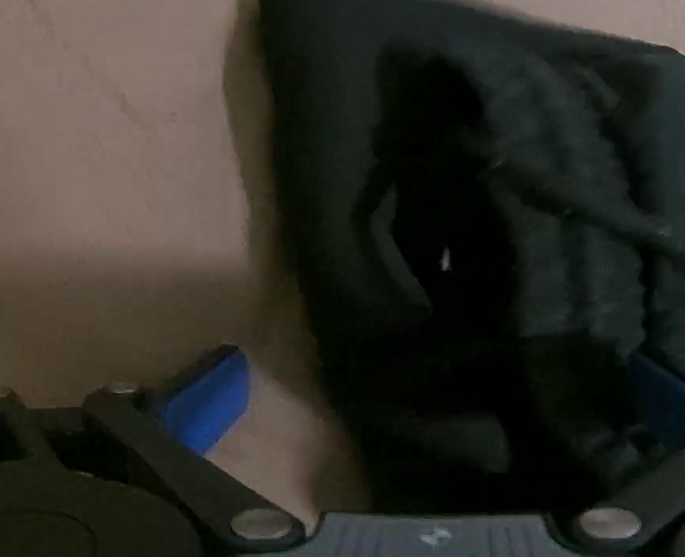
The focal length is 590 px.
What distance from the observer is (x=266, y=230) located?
164 millimetres

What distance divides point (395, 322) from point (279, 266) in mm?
35

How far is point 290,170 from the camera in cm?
16.2

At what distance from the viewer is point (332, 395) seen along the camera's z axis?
0.520 feet

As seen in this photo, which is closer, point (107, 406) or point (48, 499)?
point (48, 499)

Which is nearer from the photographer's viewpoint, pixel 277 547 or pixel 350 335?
pixel 277 547

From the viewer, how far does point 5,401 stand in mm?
93

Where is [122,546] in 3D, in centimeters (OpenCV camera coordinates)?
(-2.7, 3.1, 6.2)

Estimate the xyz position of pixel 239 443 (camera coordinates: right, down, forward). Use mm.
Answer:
(-28, 43, 149)

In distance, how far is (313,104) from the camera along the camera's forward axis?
0.161 m

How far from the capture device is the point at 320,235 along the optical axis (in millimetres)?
156

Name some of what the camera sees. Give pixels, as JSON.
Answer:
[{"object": "brown table", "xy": [28, 41]}, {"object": "black garment", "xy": [583, 198]}]

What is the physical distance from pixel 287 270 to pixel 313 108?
0.046 meters

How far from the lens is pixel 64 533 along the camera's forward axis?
6.3 centimetres

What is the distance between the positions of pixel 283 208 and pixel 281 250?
12mm

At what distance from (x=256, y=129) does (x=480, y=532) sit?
0.136 metres

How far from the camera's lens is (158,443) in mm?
88

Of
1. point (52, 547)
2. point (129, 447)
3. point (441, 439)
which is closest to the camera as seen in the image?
point (52, 547)
